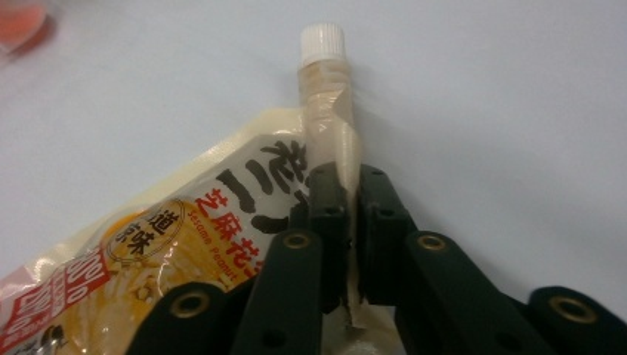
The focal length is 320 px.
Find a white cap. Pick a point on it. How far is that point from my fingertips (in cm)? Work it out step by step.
Where the fingertips would meet: at (338, 195), depth ≈ 11.2 cm
White cap: at (323, 39), depth ≈ 10.5 cm
Ahead = object depth - fingertip depth = 10.5 - 11.2 = -0.7 cm
Right of the fingertips ≈ -0.5 cm
Down from the fingertips ≈ -5.2 cm
Total distance = sqrt(ahead^2 + right^2 + down^2) = sqrt((-0.7)^2 + (-0.5)^2 + (-5.2)^2) = 5.3 cm
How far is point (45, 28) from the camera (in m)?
0.166
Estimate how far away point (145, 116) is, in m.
0.138
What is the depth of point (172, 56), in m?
0.152
